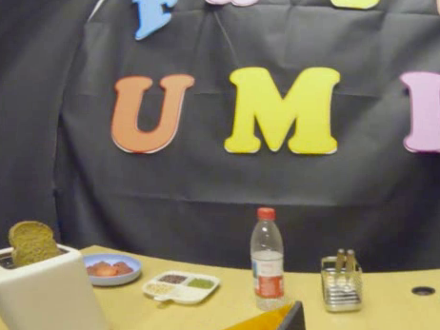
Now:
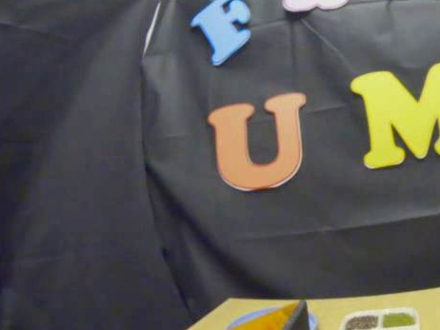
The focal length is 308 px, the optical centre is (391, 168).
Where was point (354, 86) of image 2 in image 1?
[233, 76]
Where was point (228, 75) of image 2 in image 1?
[142, 50]
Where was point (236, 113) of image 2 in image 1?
[138, 84]
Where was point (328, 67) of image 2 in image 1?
[218, 57]
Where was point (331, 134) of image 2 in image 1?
[205, 116]
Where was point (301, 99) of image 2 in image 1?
[190, 81]
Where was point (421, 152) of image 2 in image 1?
[275, 146]
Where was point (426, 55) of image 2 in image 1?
[304, 59]
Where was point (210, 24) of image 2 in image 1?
[146, 3]
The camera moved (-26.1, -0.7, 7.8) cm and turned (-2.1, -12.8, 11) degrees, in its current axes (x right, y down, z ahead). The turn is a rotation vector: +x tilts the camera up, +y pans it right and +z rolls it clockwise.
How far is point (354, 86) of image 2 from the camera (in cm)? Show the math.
Same point in image 1: (233, 76)
Lens distortion: too large to triangulate
Estimated depth ≈ 87.4 cm
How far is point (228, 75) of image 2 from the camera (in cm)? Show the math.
Same point in image 1: (142, 50)
Lens distortion: too large to triangulate
Estimated depth ≈ 85.3 cm
